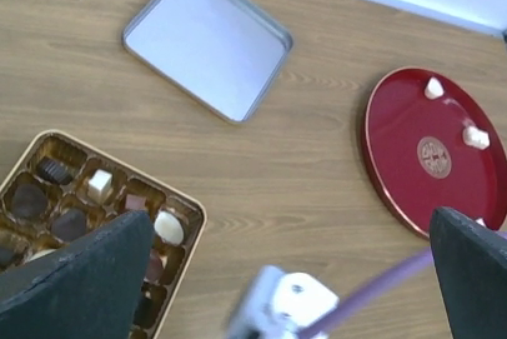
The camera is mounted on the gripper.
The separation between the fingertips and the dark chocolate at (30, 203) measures 385 mm.
